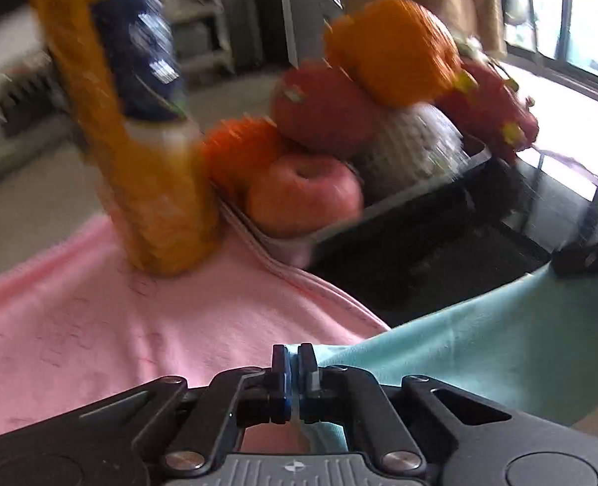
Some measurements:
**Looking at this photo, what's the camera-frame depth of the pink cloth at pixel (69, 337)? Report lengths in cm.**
Seen from the camera, the pink cloth at pixel (69, 337) lies at a depth of 24.2 centimetres.

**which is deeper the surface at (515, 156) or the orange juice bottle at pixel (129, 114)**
Depth comparison of the surface at (515, 156) and the orange juice bottle at pixel (129, 114): the farther is the surface at (515, 156).

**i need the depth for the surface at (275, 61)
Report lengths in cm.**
From where the picture was taken, the surface at (275, 61) is about 200.4 centimetres away.

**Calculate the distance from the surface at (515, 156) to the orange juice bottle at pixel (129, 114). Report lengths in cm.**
As the crow flies, the surface at (515, 156) to the orange juice bottle at pixel (129, 114) is 37.3 centimetres.

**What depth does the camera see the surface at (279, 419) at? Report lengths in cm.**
The z-distance from the camera to the surface at (279, 419) is 9.8 centimetres.

